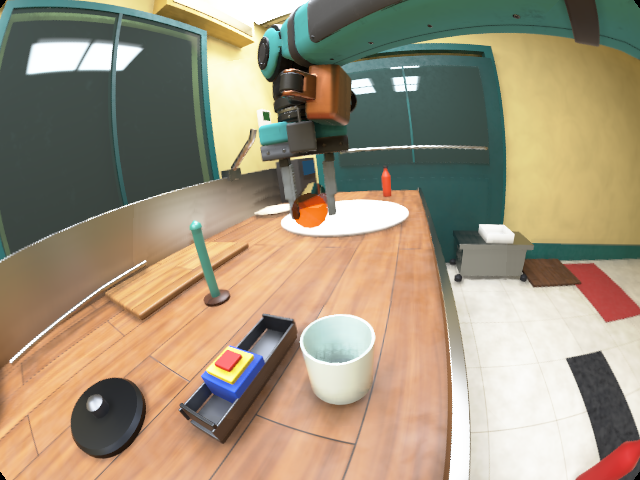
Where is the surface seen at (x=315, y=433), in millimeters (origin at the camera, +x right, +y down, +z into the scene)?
(-5, 224, 212)

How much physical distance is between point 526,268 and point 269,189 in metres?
2.67

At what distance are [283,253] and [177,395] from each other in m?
0.55

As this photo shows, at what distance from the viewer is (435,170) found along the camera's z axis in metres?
2.09

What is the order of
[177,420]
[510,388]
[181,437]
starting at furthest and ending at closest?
[510,388]
[177,420]
[181,437]

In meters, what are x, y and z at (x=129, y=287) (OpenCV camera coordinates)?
(-0.594, 0.148, 0.566)

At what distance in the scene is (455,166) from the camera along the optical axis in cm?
199.9

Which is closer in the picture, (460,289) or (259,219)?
(259,219)

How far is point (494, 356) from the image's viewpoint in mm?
1112

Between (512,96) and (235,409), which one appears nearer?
(235,409)

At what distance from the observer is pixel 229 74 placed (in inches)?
64.97

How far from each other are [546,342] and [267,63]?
6.780 feet

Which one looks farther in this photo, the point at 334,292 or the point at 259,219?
the point at 259,219

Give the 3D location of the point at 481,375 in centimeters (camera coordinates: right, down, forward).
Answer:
(95.6, 80.2, 102.0)

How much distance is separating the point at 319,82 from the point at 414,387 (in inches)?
14.93

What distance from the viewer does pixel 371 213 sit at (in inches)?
40.50

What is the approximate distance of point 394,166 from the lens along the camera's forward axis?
2.23 m

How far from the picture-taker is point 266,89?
2199 millimetres

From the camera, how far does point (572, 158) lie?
4.809ft

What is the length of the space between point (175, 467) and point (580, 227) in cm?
369.1

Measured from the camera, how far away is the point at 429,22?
8.9 cm

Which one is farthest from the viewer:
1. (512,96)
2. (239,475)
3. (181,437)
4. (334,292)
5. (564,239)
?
(564,239)

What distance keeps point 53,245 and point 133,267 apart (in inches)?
11.94
